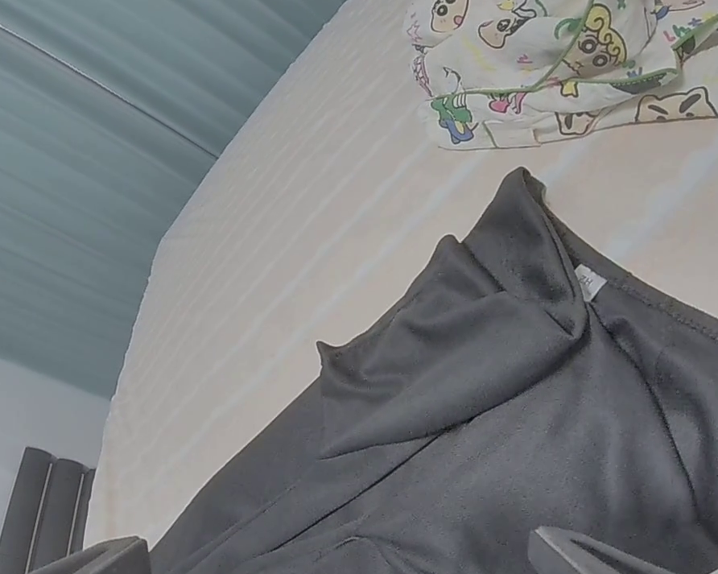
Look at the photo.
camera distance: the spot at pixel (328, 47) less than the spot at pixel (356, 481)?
Nope.
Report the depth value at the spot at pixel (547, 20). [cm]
22.2
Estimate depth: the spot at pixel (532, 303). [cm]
18.5
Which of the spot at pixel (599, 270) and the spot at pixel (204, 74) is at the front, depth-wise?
spot at pixel (599, 270)
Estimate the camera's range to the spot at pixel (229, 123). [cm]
157.8
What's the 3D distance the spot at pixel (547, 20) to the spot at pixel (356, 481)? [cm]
30.0
